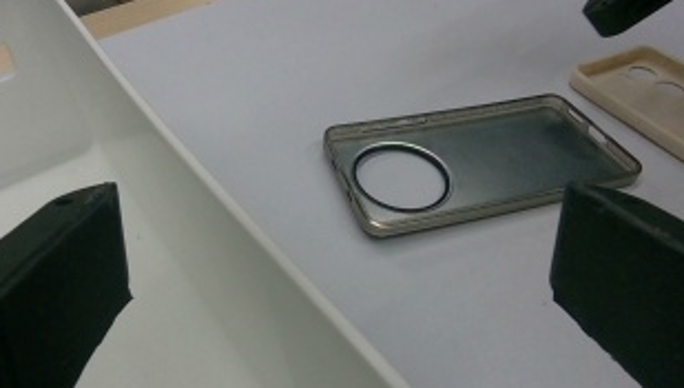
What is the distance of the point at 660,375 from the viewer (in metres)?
0.077

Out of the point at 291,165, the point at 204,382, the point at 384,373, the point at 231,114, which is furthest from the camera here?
the point at 231,114

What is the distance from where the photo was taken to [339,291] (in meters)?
0.225

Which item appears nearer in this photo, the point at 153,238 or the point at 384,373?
the point at 384,373

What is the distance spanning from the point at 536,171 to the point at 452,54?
13.6cm

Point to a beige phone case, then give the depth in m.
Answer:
(682, 107), 0.339 m

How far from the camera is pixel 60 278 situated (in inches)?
2.62

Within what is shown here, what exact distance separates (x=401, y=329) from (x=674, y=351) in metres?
0.146

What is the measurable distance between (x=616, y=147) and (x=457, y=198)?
0.373 feet

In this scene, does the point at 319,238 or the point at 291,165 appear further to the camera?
the point at 291,165

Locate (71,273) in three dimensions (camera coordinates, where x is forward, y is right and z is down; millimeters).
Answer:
(69, -40, 12)

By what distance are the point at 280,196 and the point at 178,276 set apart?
0.071 metres

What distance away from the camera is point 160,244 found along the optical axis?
0.229m

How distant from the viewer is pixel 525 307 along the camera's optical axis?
22.7cm

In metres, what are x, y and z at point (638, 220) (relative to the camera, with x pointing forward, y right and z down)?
(0.080, 0.046, 0.004)

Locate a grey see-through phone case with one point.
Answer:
(483, 162)

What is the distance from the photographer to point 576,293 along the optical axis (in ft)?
0.308

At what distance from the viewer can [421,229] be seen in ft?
0.836

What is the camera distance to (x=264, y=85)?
1.111 feet
